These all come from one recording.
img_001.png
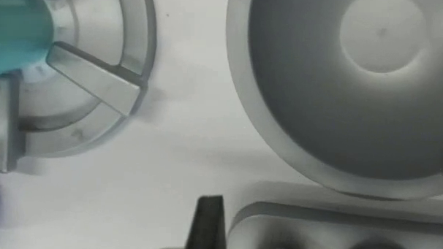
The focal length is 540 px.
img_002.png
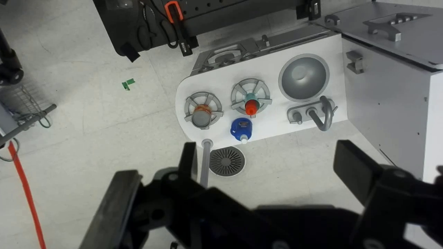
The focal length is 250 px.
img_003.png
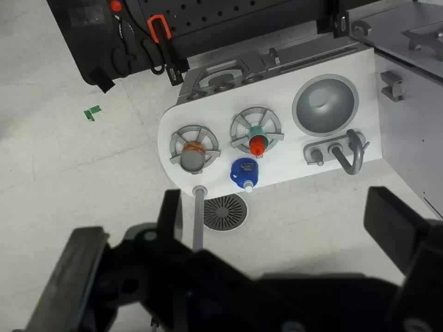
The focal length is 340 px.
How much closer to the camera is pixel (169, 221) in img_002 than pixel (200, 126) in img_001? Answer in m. 0.187 m
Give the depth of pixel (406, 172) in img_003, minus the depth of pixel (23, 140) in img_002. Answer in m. -0.680 m
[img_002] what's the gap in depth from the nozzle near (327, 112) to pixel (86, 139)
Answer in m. 0.683 m
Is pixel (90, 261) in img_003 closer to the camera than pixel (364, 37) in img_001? Yes
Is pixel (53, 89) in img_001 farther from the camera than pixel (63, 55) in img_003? No
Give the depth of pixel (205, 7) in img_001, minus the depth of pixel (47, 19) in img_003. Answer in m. -0.881 m
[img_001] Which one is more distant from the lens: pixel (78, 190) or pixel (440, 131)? Pixel (78, 190)
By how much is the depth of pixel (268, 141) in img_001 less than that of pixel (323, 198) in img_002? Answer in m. 1.384 m
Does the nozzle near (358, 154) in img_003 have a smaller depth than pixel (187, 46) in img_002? No
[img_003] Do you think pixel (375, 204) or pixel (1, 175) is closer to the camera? Pixel (375, 204)
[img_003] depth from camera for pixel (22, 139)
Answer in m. 1.387 m
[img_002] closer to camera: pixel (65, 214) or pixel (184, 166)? Pixel (184, 166)
